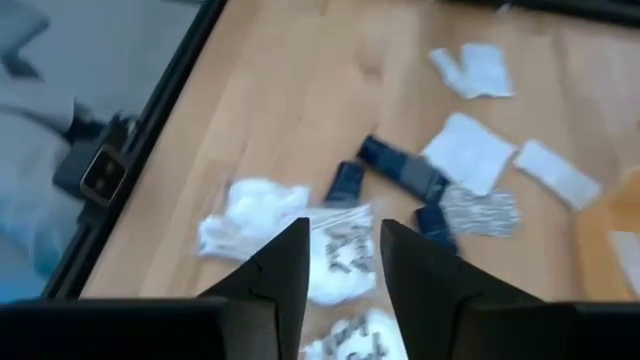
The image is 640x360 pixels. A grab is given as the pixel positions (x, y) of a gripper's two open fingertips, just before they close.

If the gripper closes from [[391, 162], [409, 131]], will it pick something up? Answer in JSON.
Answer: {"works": false, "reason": "finger_hits_object"}

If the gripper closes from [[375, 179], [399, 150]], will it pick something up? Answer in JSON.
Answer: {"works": true}

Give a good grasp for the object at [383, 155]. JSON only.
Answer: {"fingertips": [[381, 197], [423, 146]]}

